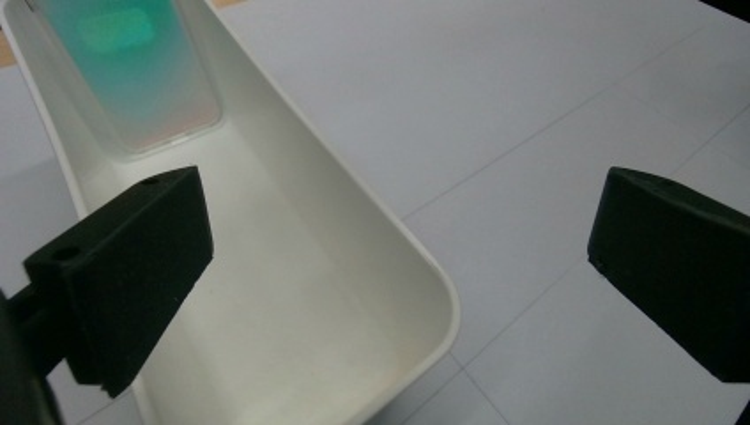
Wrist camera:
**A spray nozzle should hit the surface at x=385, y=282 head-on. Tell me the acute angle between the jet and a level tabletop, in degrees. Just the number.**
1

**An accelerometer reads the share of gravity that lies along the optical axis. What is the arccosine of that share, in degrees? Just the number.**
34

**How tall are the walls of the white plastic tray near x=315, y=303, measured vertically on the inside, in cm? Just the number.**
9.3

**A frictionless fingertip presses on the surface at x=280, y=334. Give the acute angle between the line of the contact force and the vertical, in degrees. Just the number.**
1

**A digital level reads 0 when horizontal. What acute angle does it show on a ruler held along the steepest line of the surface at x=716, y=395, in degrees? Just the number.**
0

